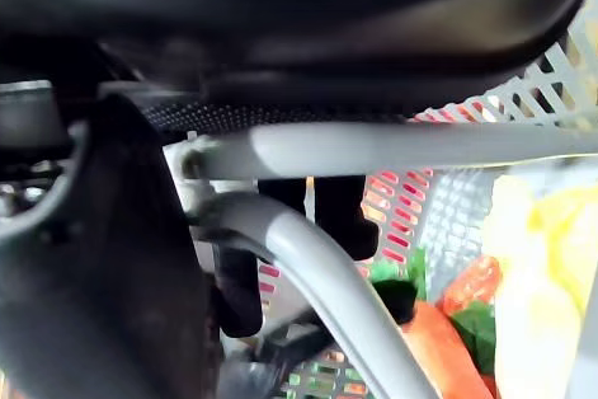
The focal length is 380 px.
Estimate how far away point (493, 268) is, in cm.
29.9
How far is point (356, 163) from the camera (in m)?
0.069
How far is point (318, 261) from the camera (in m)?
0.076
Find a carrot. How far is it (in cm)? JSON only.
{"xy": [476, 284], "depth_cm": 31.0}
